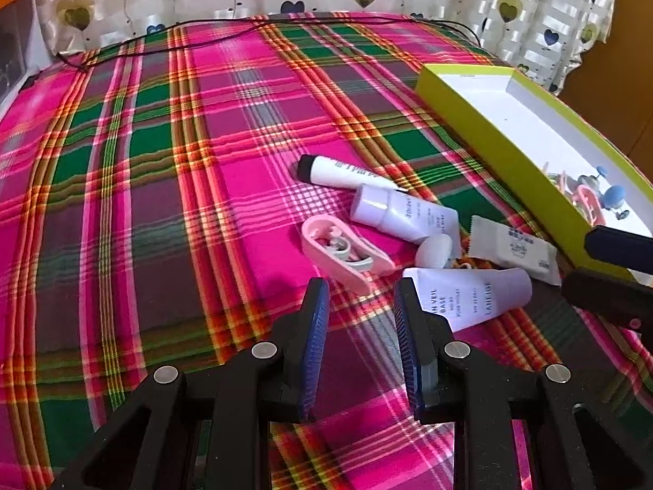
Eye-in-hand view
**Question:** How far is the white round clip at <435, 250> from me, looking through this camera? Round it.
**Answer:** about 16cm

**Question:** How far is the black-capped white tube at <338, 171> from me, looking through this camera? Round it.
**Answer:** about 20cm

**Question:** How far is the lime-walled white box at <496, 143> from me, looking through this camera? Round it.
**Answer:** about 24cm

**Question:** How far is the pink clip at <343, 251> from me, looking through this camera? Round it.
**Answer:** about 16cm

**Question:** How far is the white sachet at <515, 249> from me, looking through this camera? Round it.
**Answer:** about 19cm

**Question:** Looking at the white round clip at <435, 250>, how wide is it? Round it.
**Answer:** about 2cm

